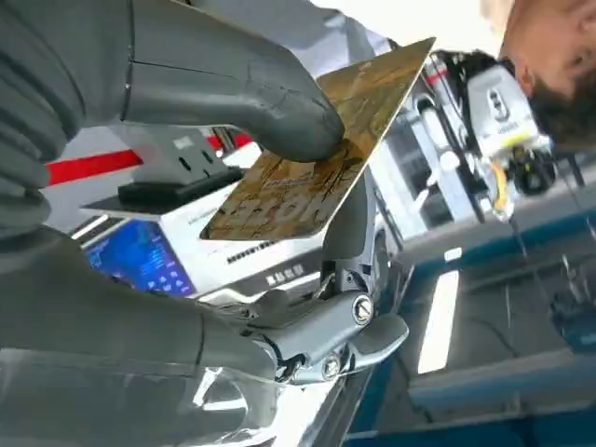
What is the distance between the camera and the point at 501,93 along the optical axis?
1687 millimetres

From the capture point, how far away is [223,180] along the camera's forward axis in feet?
4.175

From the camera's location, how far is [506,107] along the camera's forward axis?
169.0 centimetres

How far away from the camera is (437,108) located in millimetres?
1901

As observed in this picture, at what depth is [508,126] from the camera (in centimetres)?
170.5

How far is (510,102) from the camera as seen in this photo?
1.680m

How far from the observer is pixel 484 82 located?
1.705 m

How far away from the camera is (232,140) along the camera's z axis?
5.322 feet

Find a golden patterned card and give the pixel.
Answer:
(300, 194)
